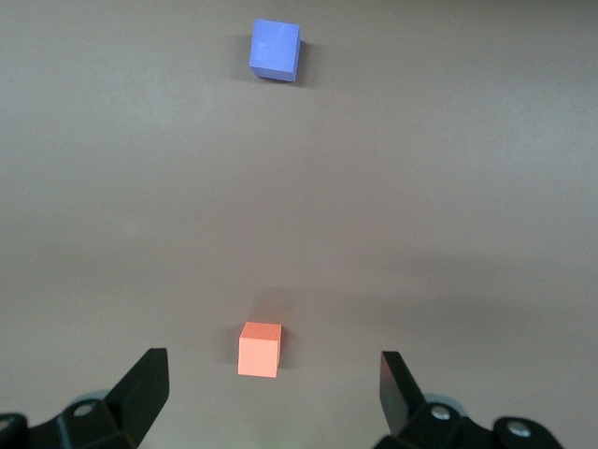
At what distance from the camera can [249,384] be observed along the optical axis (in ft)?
2.09

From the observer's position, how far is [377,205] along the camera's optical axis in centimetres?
57.4

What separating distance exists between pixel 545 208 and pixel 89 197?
731 mm

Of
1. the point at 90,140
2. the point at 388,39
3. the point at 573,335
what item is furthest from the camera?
the point at 573,335

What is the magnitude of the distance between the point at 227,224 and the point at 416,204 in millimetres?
303

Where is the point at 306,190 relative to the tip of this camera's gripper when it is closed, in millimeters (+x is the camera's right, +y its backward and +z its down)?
(20, -409, -116)

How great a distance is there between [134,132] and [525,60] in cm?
60.2

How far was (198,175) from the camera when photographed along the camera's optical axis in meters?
0.57

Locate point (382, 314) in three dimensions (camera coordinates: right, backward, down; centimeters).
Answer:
(13.6, -60.6, 14.9)

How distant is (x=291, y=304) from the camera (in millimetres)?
608

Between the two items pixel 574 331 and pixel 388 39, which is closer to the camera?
pixel 388 39

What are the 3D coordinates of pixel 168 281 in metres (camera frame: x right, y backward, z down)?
(-0.223, -0.606, 0.093)

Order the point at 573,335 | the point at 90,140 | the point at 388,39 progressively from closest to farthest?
the point at 388,39, the point at 90,140, the point at 573,335

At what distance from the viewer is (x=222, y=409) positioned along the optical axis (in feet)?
2.12

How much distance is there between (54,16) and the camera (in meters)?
0.54

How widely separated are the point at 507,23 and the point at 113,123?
0.61 meters

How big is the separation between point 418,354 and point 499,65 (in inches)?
18.73

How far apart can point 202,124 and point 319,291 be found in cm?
32.5

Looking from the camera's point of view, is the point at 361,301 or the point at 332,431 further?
the point at 332,431

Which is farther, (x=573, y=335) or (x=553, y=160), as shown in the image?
(x=573, y=335)

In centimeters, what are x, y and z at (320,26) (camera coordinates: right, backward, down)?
(2.9, -52.9, -29.3)

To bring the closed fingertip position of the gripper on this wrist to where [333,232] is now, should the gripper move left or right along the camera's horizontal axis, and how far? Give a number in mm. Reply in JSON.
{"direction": "right", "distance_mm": 62}

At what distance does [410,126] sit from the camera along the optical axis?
55.0 cm

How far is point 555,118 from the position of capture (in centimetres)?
54.2

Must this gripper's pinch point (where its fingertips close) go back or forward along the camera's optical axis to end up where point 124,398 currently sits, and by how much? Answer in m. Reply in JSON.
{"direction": "back", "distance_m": 0.051}

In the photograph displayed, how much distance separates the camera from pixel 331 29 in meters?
0.53

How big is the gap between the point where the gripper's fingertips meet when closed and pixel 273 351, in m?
0.42
